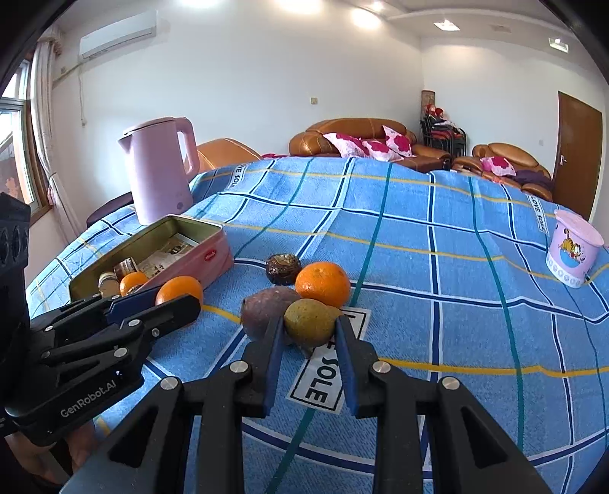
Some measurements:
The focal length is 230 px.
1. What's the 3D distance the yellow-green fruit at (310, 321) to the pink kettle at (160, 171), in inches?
17.3 inches
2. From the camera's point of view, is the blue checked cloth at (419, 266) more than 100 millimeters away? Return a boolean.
True
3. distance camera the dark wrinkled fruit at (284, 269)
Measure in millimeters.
227 millimeters
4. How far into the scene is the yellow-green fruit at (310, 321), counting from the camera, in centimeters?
11.1 centimeters
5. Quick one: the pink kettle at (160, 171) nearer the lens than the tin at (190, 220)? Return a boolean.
False
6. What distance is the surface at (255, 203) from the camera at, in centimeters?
39.4 centimeters
